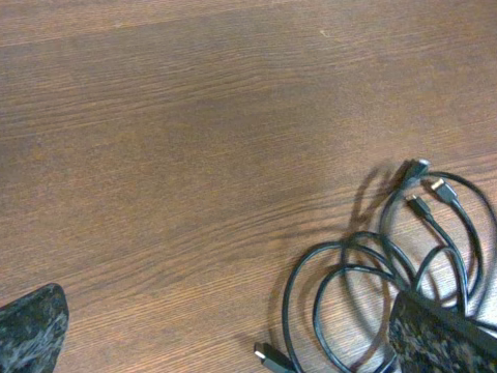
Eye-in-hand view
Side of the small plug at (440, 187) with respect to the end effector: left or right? right
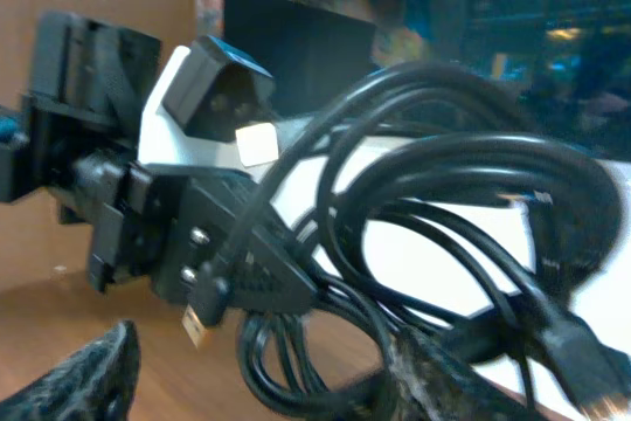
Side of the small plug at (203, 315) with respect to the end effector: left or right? left
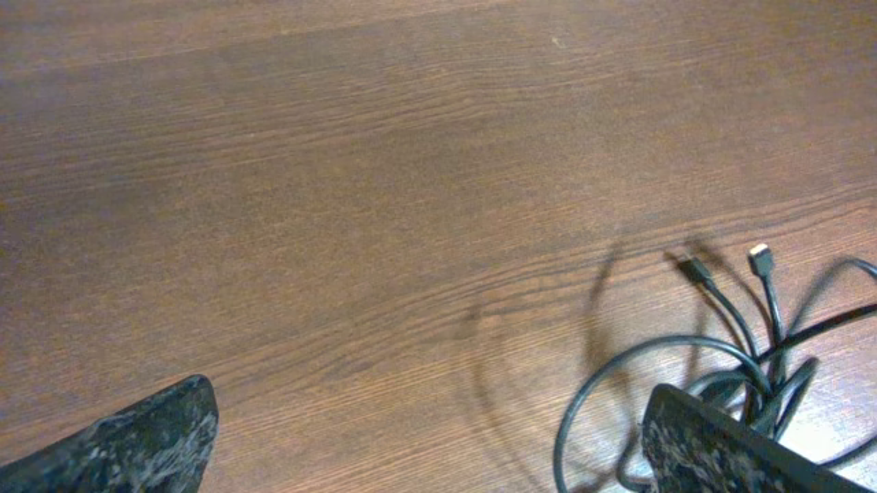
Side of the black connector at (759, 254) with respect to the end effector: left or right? right
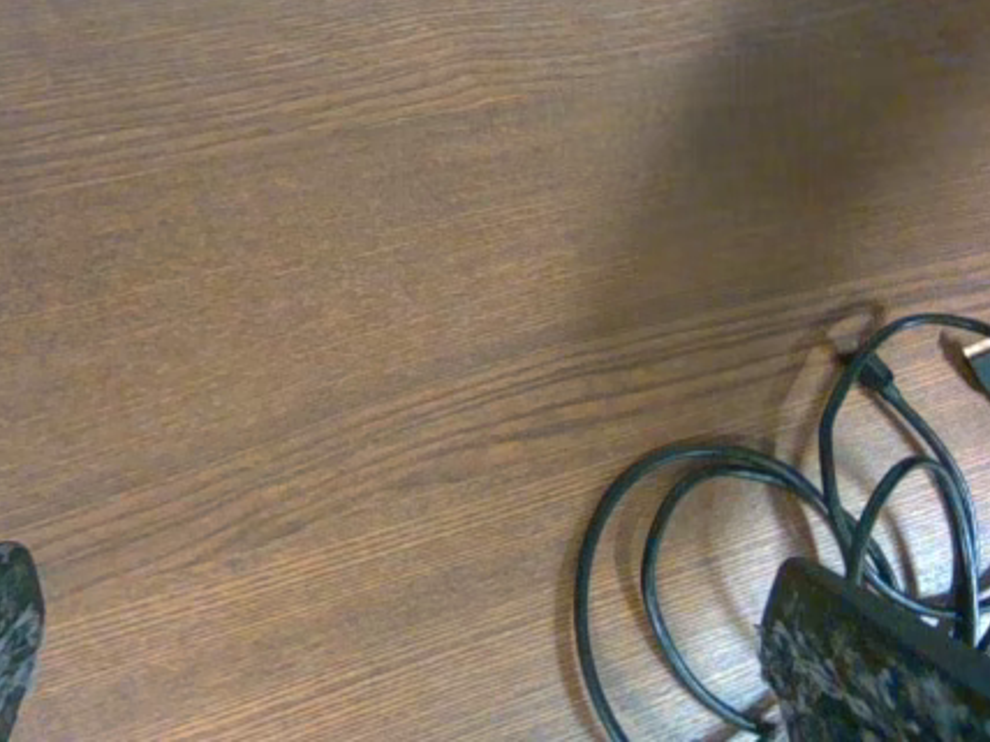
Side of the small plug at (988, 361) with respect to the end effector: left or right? right
